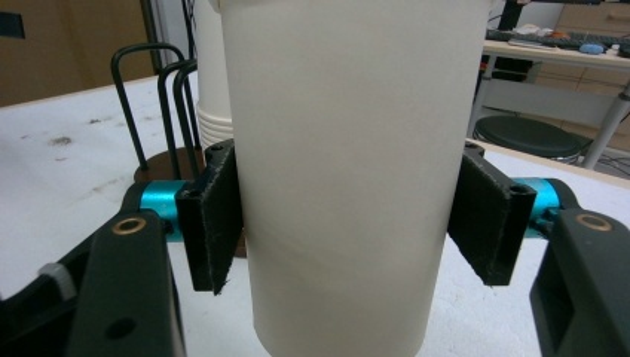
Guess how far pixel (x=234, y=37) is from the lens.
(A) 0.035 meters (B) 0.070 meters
B

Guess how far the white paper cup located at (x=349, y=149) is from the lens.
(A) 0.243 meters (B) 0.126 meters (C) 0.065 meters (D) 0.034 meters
C

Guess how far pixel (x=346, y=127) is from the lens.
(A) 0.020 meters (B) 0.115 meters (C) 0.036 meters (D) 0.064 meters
D

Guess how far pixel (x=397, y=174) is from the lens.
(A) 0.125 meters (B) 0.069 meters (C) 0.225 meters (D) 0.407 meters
B

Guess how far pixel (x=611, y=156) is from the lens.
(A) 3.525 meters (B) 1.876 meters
B

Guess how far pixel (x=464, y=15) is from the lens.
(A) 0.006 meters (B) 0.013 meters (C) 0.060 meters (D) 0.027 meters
C

